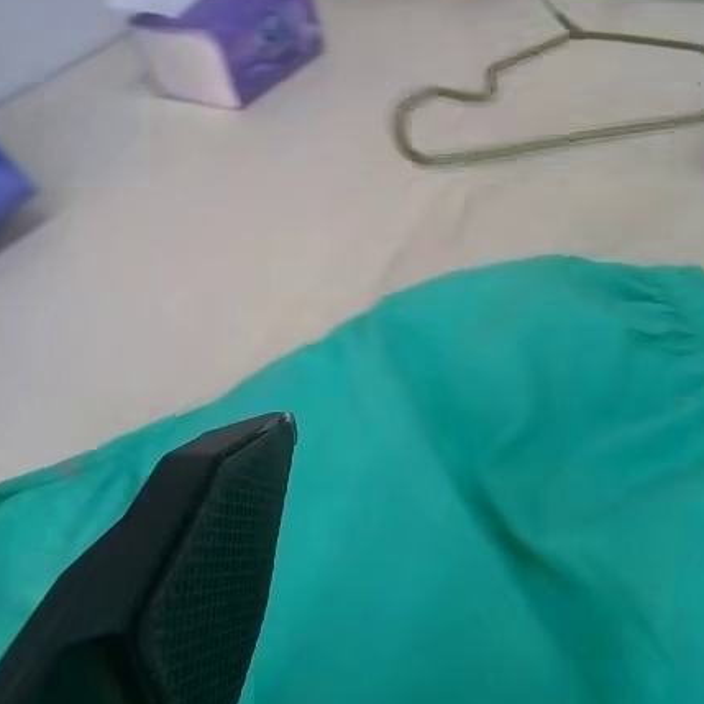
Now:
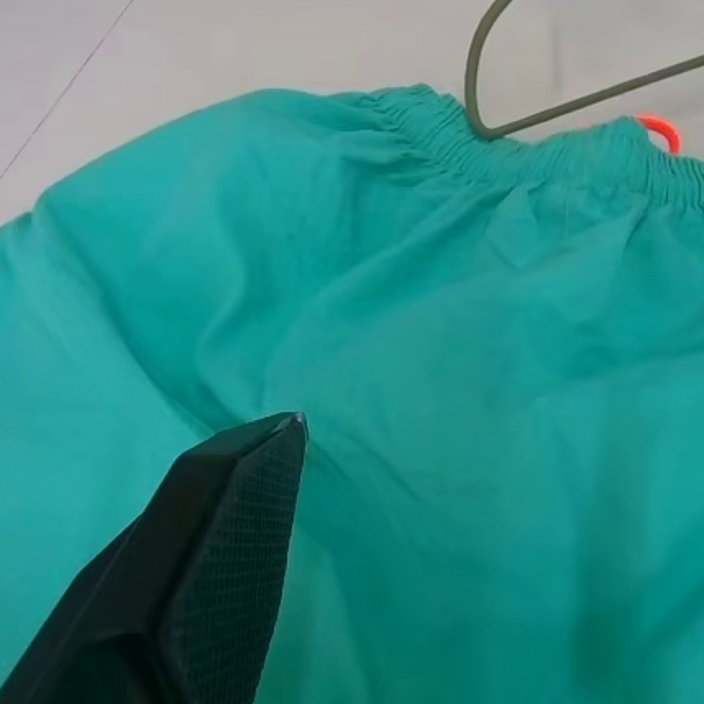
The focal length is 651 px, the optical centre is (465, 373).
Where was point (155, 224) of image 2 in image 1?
[461, 347]
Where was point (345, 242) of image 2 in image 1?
[614, 397]
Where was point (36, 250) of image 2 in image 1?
[367, 349]
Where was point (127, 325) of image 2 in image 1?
[427, 429]
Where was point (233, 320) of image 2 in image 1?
[515, 447]
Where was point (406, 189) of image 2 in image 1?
[673, 361]
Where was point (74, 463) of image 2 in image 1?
[378, 540]
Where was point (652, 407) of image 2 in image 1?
out of view
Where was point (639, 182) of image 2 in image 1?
out of view
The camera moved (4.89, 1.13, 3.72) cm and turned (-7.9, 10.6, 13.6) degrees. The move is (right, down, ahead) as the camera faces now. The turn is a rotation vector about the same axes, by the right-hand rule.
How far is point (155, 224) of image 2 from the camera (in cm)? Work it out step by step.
Match in image 1: (461, 347)
Lens distortion: small
With the camera's turn undone = (461, 347) rotated by (7.9, -10.6, -13.6) degrees = (322, 272)
Shift in x = 322 − 155 = 167 px
Pixels from centre = 322 − 465 = -143 px
Depth = (focal length × move right − pixels from centre × move ahead) ÷ shift = (651 × 4.89 − (-143) × 3.72) ÷ 167 = (3183.39 − (-531.96)) ÷ 167 = 3715.35 ÷ 167 = 22.2 cm
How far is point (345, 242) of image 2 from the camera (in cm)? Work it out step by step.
Match in image 1: (614, 397)
Lens distortion: small
With the camera's turn undone = (614, 397) rotated by (7.9, -10.6, -13.6) degrees = (483, 287)
Shift in x = 483 − 345 = 138 px
Pixels from centre = 483 − 465 = 18 px
Depth = (focal length × move right − pixels from centre × move ahead) ÷ shift = (651 × 4.89 − 18 × 3.72) ÷ 138 = (3183.39 − 66.96) ÷ 138 = 3116.43 ÷ 138 = 22.6 cm
